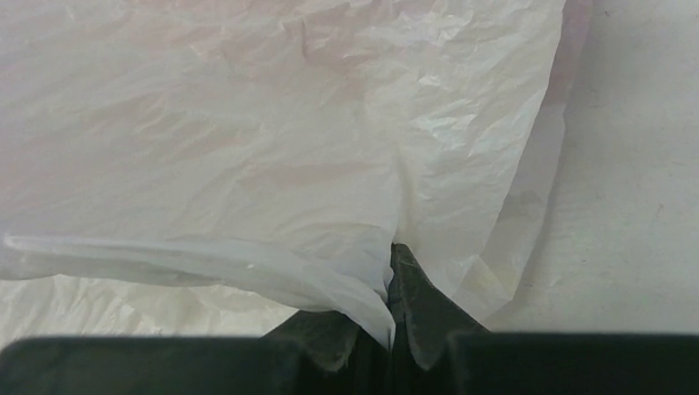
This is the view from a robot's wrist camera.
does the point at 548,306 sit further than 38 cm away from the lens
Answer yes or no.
No
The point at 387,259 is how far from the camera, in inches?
5 in
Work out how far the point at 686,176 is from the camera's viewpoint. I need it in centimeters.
18 cm
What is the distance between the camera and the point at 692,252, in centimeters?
17 cm
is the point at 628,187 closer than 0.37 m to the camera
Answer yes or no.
Yes
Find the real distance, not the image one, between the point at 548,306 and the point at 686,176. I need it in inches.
3 in
